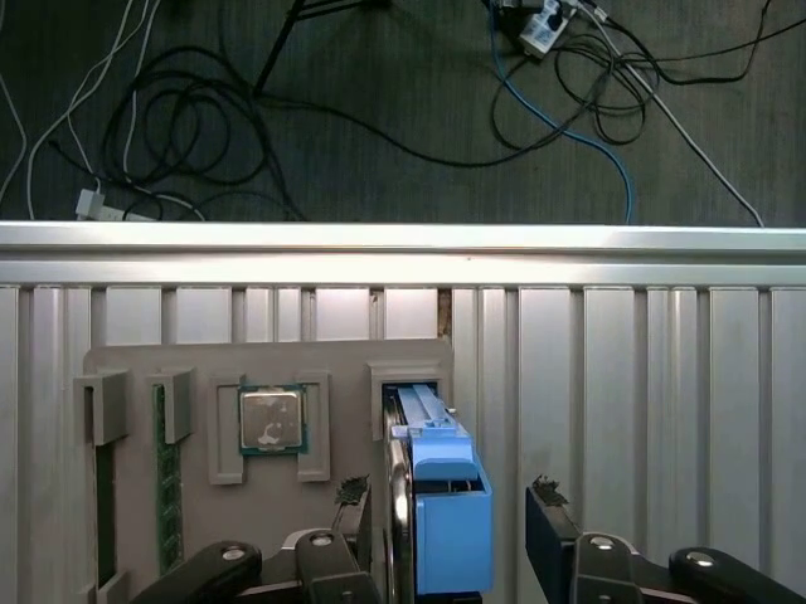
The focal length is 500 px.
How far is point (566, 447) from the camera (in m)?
0.294
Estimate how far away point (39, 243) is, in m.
0.277
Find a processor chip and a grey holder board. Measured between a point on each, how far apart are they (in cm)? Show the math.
Processor chip: at (272, 427), depth ~ 26.4 cm
Grey holder board: at (283, 496), depth ~ 27.6 cm
Difference in the image plane ~ 4.1 cm
Depth difference = 27.6 - 26.4 = 1.2 cm
Total distance = sqrt(difference in the image plane**2 + depth difference**2) = sqrt(4.1**2 + 1.2**2) = 4.3 cm
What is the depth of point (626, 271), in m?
0.297
